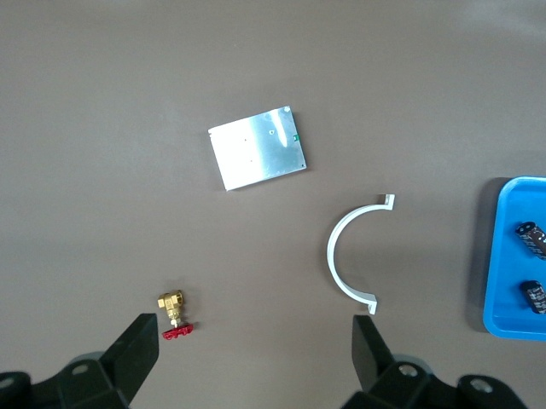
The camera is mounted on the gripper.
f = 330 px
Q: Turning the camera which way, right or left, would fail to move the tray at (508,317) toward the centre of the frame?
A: Left.
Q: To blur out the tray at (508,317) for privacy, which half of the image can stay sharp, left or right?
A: Left.
